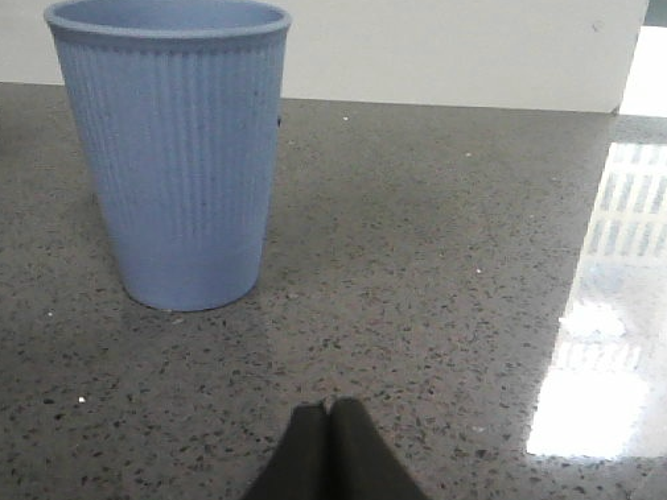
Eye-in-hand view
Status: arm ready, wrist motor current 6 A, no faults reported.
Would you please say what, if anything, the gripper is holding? The gripper doesn't appear to be holding anything.
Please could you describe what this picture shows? A light blue ribbed cup stands on a shiny, speckled grey surface, with dark gripper tips at the bottom edge and bright reflections on the right.
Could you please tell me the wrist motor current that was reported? The reported wrist motor current is 6 A.
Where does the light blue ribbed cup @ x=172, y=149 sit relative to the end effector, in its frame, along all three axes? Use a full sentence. To bring the fingertips to the light blue ribbed cup @ x=172, y=149, the gripper must move 2.1 inches left, 1.3 inches up and 4.6 inches forward.
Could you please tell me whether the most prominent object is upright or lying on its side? Upright
